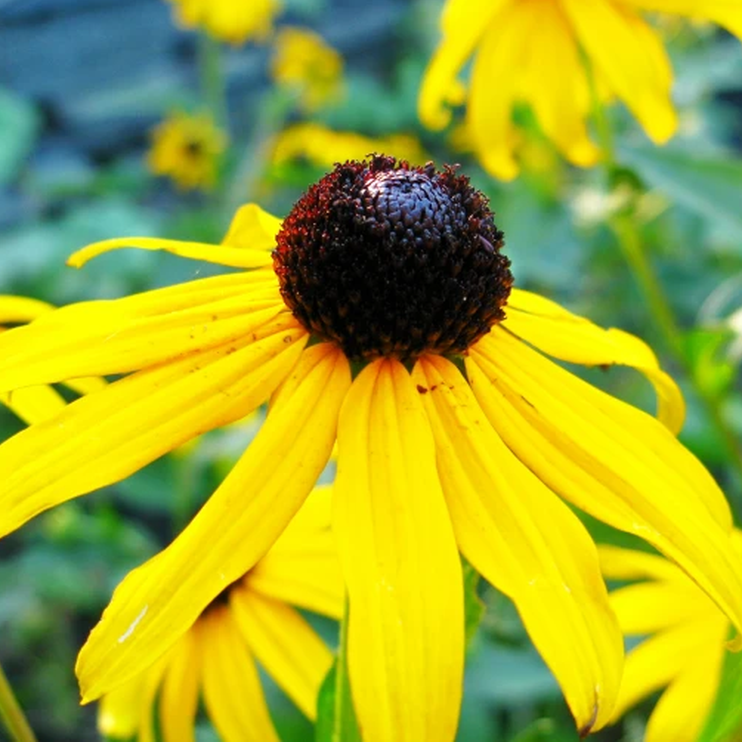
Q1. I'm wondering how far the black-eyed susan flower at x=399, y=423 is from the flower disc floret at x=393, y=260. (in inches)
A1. About 0.6in

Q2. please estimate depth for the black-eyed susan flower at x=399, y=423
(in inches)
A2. About 4.6in

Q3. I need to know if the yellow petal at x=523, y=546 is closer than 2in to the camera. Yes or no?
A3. No

